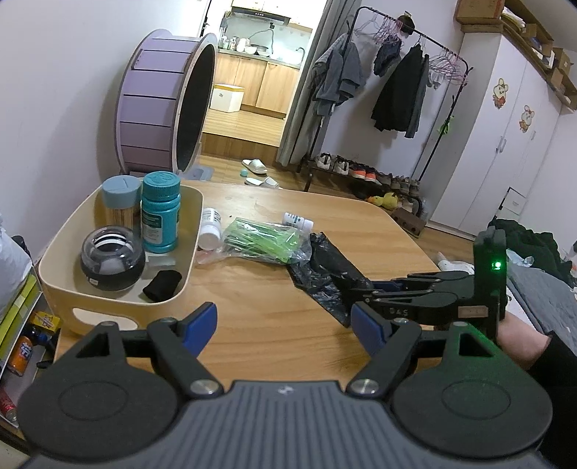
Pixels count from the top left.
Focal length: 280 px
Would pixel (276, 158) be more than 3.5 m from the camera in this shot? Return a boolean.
false
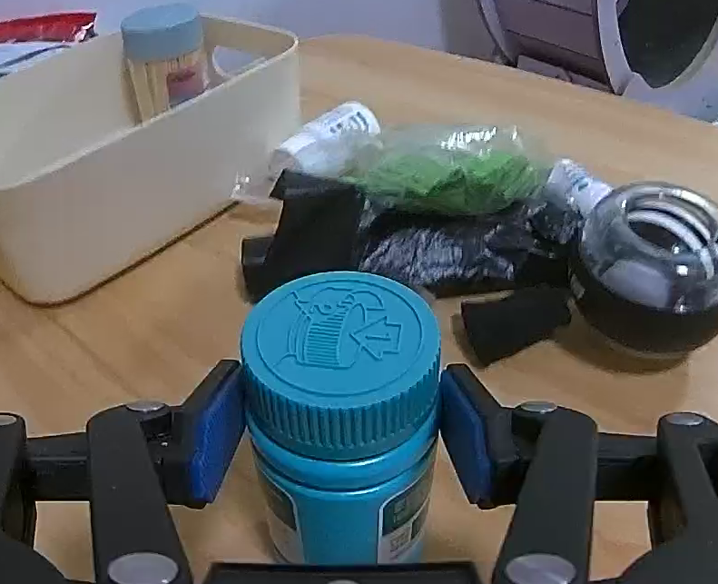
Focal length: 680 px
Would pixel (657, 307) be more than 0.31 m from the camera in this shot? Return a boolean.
false
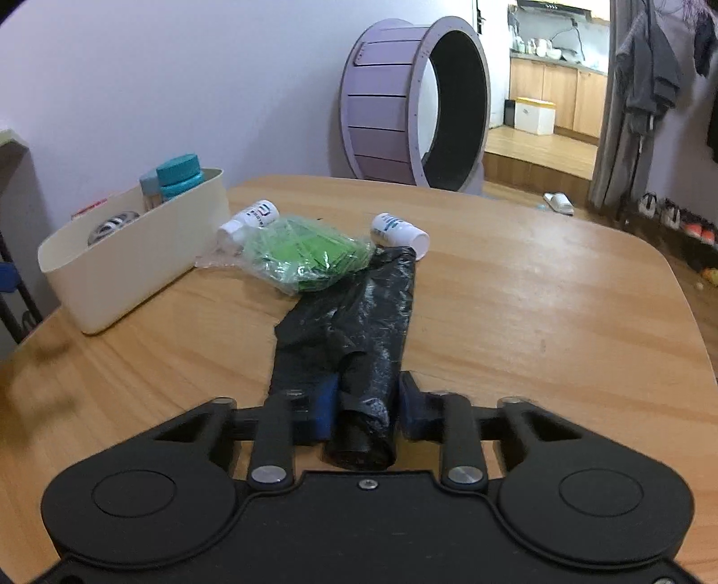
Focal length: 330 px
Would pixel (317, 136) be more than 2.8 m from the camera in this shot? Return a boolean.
false
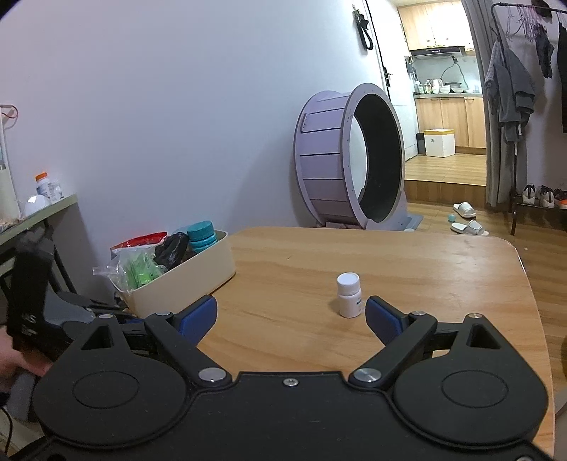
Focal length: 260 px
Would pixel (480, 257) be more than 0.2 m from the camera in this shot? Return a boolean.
true
